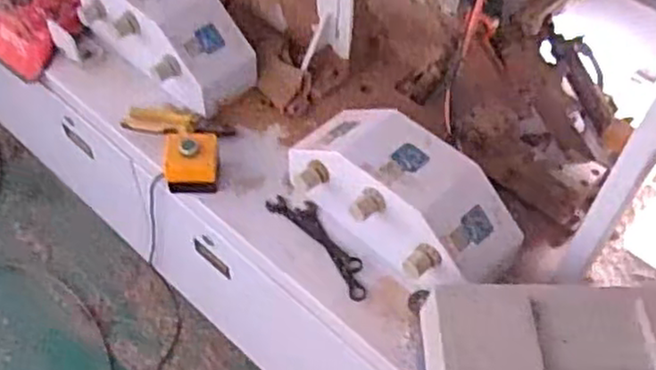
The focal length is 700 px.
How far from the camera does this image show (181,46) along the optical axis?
116.6cm

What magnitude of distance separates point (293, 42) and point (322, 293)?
19.15 inches

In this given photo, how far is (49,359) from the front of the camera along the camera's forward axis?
4.936ft

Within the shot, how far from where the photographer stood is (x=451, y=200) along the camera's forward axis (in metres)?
0.95

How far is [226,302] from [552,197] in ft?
2.21

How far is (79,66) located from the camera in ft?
4.25

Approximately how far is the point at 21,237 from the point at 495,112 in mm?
1203

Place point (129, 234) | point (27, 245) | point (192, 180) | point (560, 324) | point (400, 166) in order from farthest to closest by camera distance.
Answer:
1. point (27, 245)
2. point (129, 234)
3. point (192, 180)
4. point (400, 166)
5. point (560, 324)

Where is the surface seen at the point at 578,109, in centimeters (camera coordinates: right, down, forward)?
(38.2, -11.0, 112.6)

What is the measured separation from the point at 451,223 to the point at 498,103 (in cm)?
29.4

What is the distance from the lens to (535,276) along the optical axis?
3.379ft

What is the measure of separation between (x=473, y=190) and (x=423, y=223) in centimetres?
8.6

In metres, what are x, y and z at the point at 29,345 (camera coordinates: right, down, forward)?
(-0.678, 0.363, 1.529)

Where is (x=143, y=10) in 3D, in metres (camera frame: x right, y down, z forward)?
(-0.304, -0.281, 1.185)

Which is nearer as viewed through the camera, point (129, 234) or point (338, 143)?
point (338, 143)

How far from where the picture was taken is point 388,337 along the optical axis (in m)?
0.98

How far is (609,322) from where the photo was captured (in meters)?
0.81

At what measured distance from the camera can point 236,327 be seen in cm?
143.1

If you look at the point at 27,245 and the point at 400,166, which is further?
the point at 27,245

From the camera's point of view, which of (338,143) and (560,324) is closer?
(560,324)

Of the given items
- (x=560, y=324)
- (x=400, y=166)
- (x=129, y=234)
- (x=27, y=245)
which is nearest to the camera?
(x=560, y=324)

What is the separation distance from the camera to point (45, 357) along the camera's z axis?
151.1 centimetres

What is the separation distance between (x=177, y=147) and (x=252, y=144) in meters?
0.13
